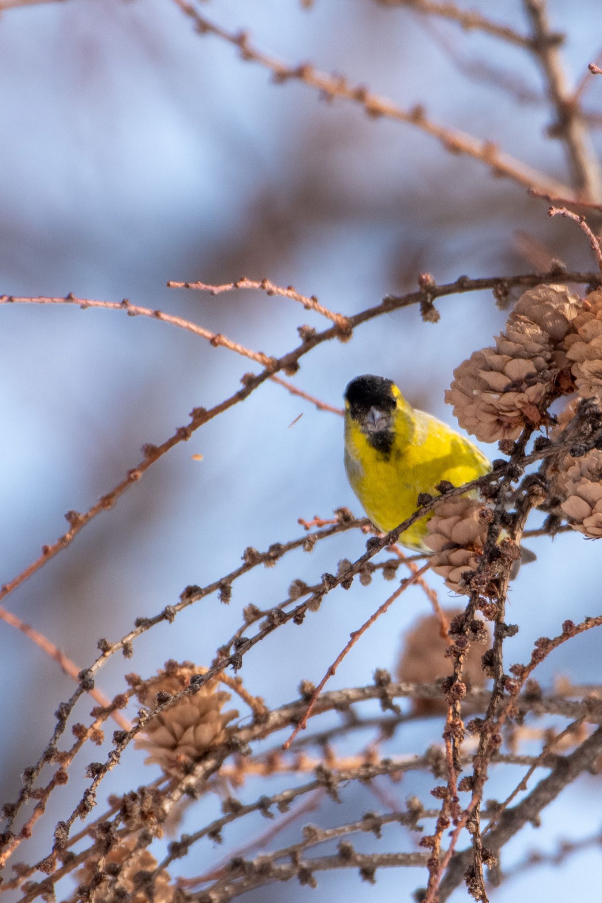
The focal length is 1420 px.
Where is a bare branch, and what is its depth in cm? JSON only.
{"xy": [270, 291], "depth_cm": 40.8}
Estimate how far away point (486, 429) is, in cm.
41.7
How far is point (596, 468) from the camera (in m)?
0.381
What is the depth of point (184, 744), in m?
0.460
